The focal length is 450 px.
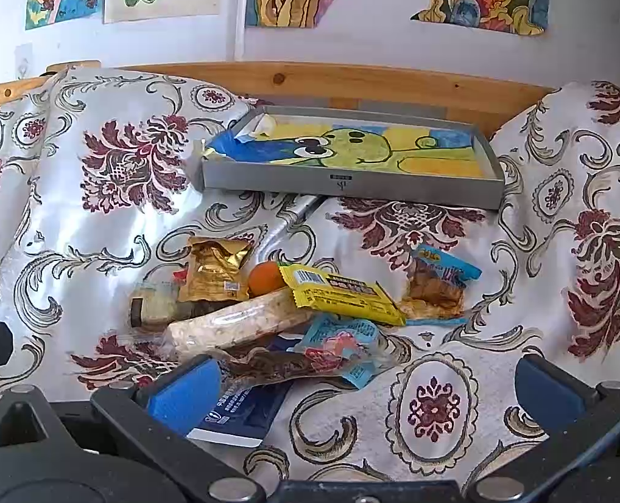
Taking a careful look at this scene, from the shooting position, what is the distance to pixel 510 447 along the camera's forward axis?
0.796 feet

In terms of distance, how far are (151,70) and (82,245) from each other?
44.7 cm

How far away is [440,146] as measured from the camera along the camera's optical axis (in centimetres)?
66.8

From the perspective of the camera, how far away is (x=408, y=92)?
684 millimetres

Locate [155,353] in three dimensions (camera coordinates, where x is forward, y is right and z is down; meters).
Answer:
(0.353, -0.128, 0.082)

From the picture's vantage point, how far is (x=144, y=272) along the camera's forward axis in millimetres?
450

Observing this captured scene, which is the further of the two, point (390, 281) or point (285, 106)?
point (285, 106)

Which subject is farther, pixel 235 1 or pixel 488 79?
pixel 235 1

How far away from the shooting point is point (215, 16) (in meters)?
0.748

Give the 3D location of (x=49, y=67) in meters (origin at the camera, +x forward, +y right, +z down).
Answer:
(0.742, -0.528, -0.356)

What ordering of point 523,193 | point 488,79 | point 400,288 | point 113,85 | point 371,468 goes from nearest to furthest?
point 371,468 < point 400,288 < point 523,193 < point 113,85 < point 488,79

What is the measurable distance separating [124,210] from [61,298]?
0.448ft

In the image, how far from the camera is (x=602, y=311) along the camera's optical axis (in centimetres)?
31.5

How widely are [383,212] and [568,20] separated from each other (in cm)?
54.1

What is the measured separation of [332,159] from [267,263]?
9.76 inches

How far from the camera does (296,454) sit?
25.4cm

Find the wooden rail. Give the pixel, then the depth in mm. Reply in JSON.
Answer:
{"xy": [363, 79], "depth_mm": 690}

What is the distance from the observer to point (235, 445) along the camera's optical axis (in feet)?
0.771
